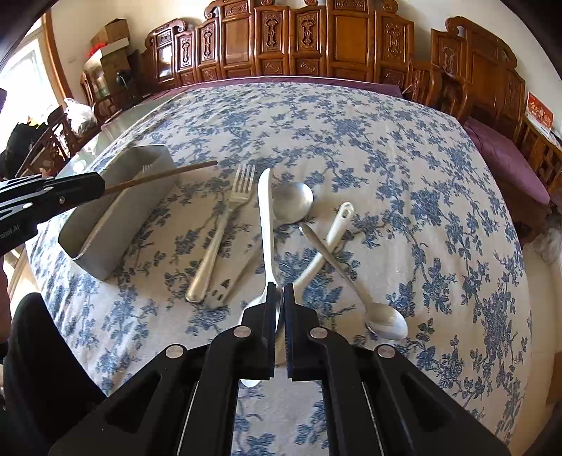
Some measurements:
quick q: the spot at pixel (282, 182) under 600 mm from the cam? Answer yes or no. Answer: yes
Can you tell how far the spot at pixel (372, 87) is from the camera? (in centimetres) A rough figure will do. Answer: 81 cm, roughly.
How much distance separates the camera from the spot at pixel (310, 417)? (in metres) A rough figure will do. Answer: It's about 0.12 m away.
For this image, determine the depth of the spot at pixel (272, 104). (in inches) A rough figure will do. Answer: That's 17 in.
